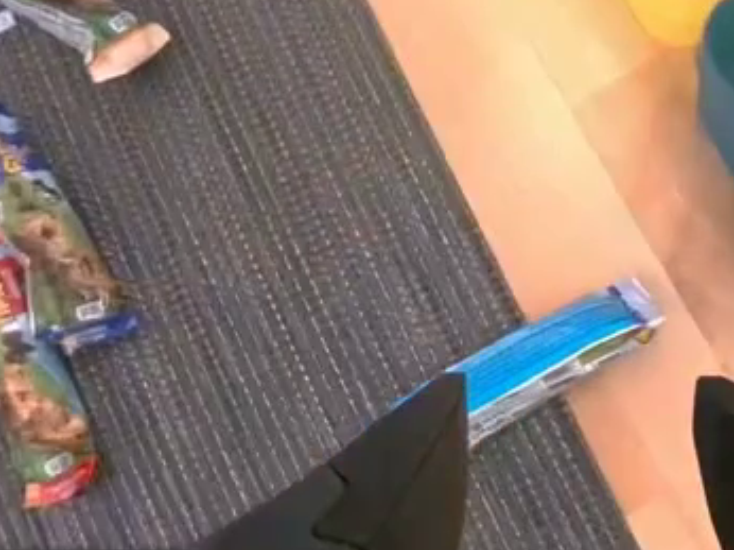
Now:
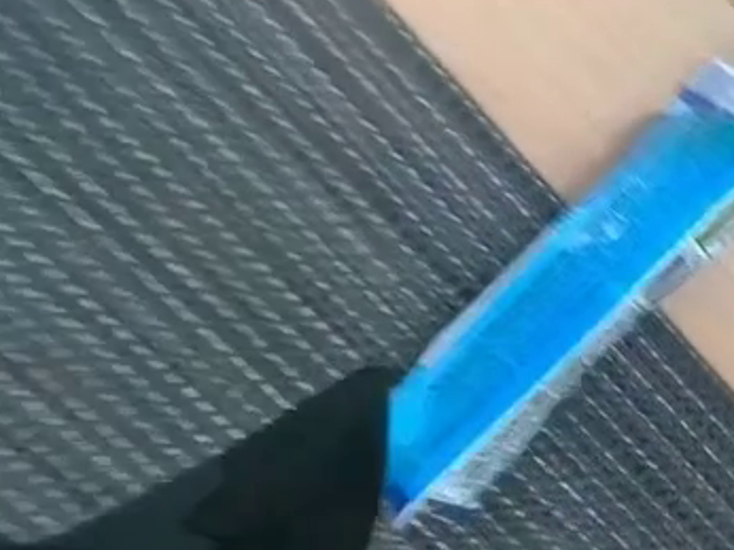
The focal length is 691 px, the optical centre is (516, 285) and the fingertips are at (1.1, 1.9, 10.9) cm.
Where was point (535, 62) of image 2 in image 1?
[532, 246]
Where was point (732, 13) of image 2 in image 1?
[650, 254]
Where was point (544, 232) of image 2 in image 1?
[510, 337]
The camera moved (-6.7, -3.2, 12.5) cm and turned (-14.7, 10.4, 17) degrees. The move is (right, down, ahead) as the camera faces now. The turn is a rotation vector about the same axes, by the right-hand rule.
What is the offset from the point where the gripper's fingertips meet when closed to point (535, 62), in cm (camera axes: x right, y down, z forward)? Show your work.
Same point in image 1: (532, 246)
Lens distortion: small
Without the rotation = (532, 246) rotated by (14.7, -10.4, -17) degrees = (364, 78)
Disparity in x = 364 − 535 = -171 px
Pixels from centre = 364 − 516 = -152 px
Depth = (focal length × move right − pixels from centre × move ahead) / disparity = (691 × (-6.7) − (-152) × 12.5) / (-171) = (-4629.7 − (-1900)) / (-171) = -2729.7 / (-171) = 16.0 cm
Right of the camera = (x − centre x) × depth / focal length = (535 − 516) × 16.0 / 691 = 0.4 cm
Down from the camera = (y − centre y) × depth / focal length = (62 − 285) × 16.0 / 691 = -5.2 cm
Offset = (right, down, depth) − fingertips = (0.4, -5.2, 16.0) − (1.1, 1.9, 10.9) = (-0.7, -7.1, 5.1) cm
Would closing now pinch that exact spot? no
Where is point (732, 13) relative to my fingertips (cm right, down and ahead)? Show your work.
Same point in image 1: (650, 254)
Lens distortion: small
Without the rotation = (650, 254) rotated by (14.7, -10.4, -17) degrees = (485, 53)
Disparity in x = 485 − 732 = -247 px
Pixels from centre = 485 − 516 = -31 px
Depth = (focal length × move right − pixels from centre × move ahead) / disparity = (691 × (-6.7) − (-31) × 12.5) / (-247) = (-4629.7 − (-387.5)) / (-247) = -4242.2 / (-247) = 17.2 cm
Right of the camera = (x − centre x) × depth / focal length = (732 − 516) × 17.2 / 691 = 5.4 cm
Down from the camera = (y − centre y) × depth / focal length = (13 − 285) × 17.2 / 691 = -6.8 cm
Offset = (right, down, depth) − fingertips = (5.4, -6.8, 17.2) − (1.1, 1.9, 10.9) = (4.3, -8.7, 6.3) cm
Would closing now pinch that exact spot? no
